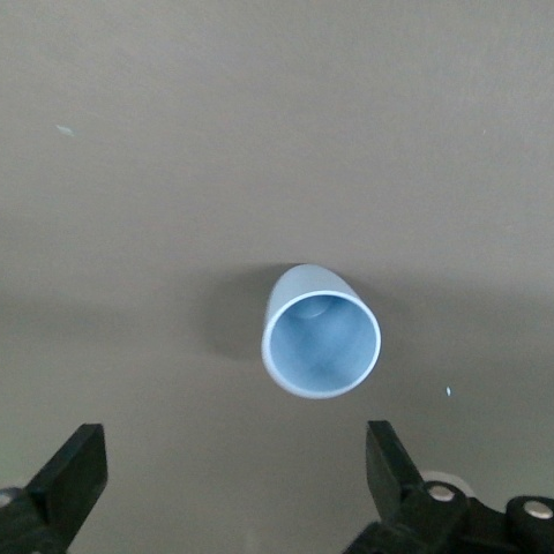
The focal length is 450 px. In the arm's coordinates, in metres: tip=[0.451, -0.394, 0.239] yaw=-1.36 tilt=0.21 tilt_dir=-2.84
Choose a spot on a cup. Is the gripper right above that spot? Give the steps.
Cup: pixel (322, 334)
Going straight down, the gripper lands at: (247, 273)
Offset right in the image: about 0.063 m
Offset up in the image: about -0.047 m
Image right, in the arm's axes = (cos(yaw), sin(yaw)) = (cos(-1.36), sin(-1.36)) = (0.209, -0.978)
Image up, in the arm's axes = (-sin(yaw), cos(yaw)) = (0.978, 0.209)
Move = offset right * image right + offset up * image up = 0.063 * (0.209, -0.978) + (-0.047) * (0.978, 0.209) = (-0.033, -0.071) m
New position = tip + move = (0.451, -0.394) + (-0.033, -0.071) = (0.418, -0.465) m
Length of the move = sqrt((-0.033)^2 + (-0.071)^2) = 0.078 m
Lined up (within 0.02 m)? 0.078 >= 0.02, so no
